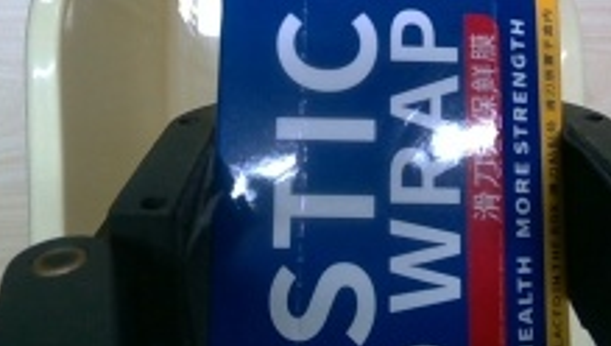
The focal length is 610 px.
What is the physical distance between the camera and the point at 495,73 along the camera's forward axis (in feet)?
0.29

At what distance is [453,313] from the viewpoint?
0.09 metres

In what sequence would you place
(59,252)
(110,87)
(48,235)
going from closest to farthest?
(59,252), (48,235), (110,87)

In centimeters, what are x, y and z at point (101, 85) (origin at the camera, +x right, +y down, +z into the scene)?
(-7.2, -3.1, 21.4)

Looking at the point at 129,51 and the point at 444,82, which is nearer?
the point at 444,82

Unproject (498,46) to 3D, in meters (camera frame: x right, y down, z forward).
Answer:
(0.029, -0.019, 0.088)

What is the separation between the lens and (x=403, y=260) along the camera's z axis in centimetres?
8.7

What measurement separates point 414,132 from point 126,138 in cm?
18.1

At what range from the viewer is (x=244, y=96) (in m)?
0.09

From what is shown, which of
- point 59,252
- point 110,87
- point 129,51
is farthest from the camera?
point 129,51

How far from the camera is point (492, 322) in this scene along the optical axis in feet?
0.28

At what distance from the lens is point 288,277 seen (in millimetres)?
87

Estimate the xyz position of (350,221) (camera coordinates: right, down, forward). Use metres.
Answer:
(0.006, 0.007, 0.087)

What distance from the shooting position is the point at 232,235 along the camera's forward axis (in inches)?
3.44

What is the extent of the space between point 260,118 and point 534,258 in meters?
0.04

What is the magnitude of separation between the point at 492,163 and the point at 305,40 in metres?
0.03

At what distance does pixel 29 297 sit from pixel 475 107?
2.45 inches

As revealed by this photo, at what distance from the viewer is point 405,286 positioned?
87 millimetres

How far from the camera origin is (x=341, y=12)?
0.09 m

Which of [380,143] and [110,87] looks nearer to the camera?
[380,143]

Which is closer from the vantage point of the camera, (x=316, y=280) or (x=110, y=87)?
(x=316, y=280)
